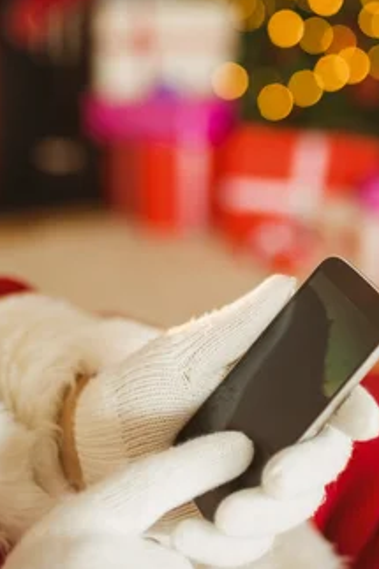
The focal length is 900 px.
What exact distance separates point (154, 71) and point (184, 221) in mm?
504

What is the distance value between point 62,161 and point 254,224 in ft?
2.65

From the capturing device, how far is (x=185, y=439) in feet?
2.47

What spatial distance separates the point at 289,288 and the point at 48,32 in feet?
7.82

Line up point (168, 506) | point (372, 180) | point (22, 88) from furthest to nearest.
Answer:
point (22, 88), point (372, 180), point (168, 506)

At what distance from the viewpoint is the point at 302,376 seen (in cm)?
70

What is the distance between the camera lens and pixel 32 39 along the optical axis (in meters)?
2.91

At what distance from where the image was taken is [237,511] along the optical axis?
0.64 metres

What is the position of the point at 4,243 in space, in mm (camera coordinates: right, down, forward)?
(-588, -129, 2851)

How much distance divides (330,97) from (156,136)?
0.56 meters

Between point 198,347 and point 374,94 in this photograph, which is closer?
point 198,347

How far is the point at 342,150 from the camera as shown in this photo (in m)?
2.58

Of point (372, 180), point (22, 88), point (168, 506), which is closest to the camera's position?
point (168, 506)

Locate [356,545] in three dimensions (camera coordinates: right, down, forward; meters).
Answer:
(0.17, 0.26, 0.93)

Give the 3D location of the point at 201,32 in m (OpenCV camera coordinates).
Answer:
(0.04, -0.82, 2.86)

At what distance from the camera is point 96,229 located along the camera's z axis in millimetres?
3013

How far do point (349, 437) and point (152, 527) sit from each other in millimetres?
169

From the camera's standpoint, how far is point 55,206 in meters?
3.19

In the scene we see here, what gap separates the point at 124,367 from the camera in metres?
0.75

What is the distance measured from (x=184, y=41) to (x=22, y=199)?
31.5 inches

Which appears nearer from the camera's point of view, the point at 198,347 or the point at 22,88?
the point at 198,347

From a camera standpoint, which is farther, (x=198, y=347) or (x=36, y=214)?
(x=36, y=214)

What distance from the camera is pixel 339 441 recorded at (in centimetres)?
66
